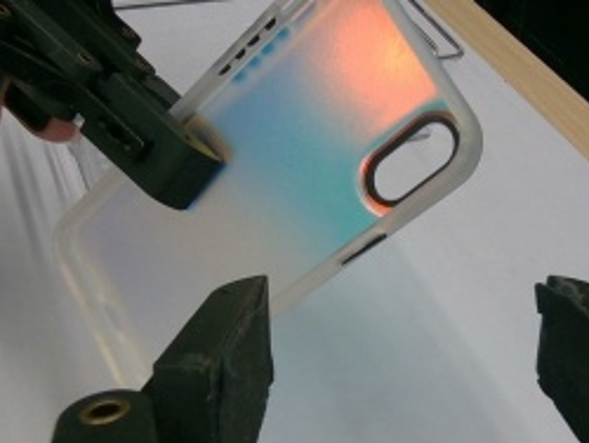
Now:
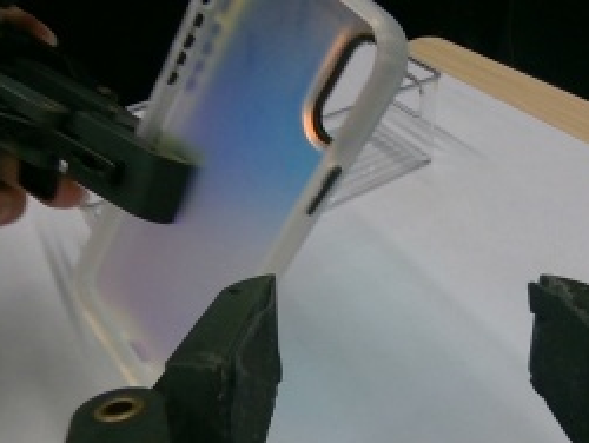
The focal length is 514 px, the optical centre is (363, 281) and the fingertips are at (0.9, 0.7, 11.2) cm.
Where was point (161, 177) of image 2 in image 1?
[187, 167]
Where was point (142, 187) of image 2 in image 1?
[166, 172]
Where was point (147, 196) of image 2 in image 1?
[168, 181]
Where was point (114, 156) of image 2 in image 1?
[143, 133]
